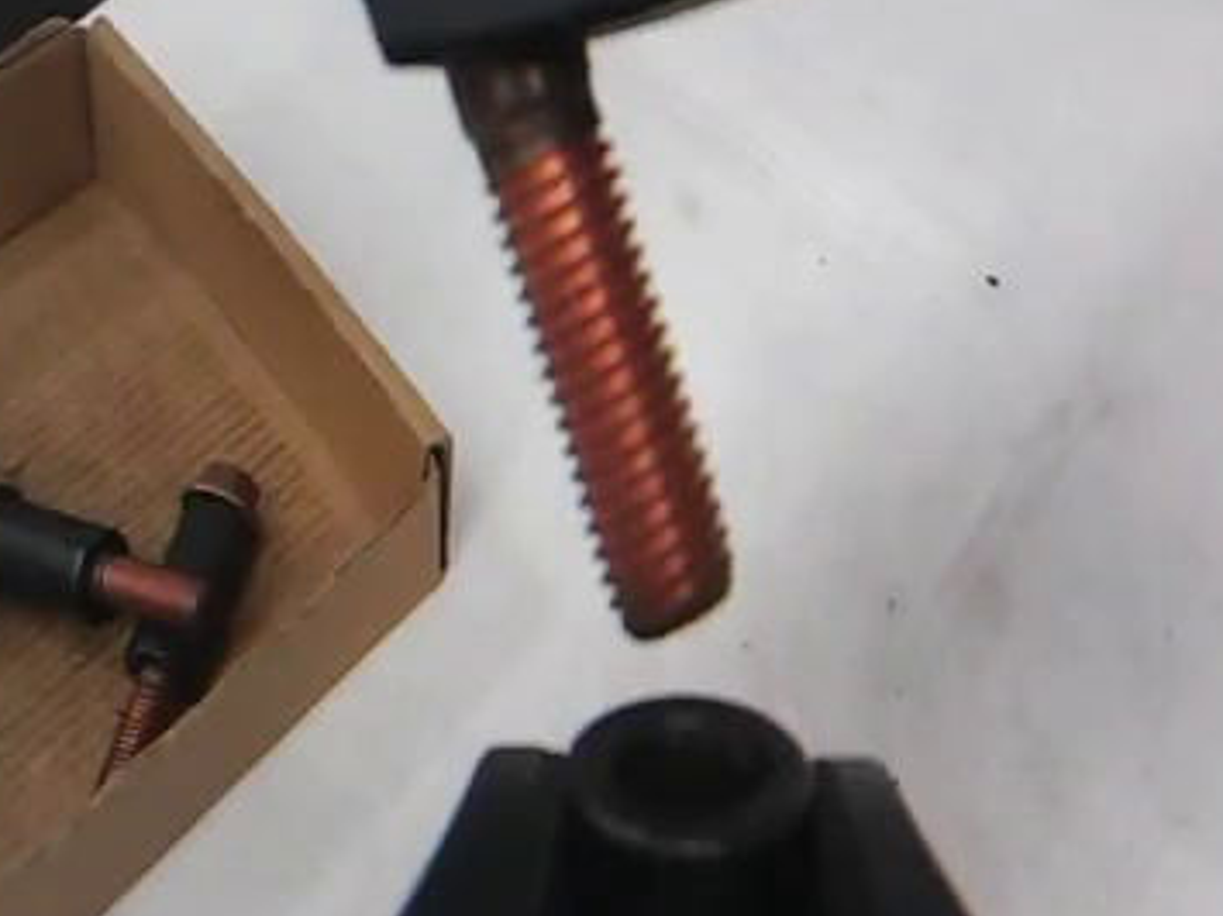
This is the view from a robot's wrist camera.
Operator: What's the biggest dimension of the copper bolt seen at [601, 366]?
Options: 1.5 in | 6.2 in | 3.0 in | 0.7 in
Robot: 1.5 in
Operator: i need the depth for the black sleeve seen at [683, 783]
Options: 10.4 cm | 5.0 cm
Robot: 10.4 cm
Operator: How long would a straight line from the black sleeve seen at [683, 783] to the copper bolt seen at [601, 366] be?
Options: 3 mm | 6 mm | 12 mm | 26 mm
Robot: 26 mm
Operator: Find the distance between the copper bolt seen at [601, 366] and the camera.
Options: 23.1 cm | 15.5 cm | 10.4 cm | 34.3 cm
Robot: 10.4 cm
